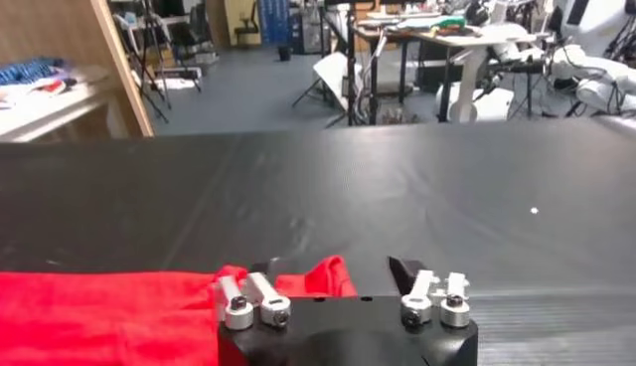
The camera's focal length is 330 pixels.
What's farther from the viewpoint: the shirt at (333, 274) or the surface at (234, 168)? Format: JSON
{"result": "surface at (234, 168)"}
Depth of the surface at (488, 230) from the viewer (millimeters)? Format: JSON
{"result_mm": 308}
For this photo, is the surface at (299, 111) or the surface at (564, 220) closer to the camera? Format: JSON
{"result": "surface at (564, 220)"}
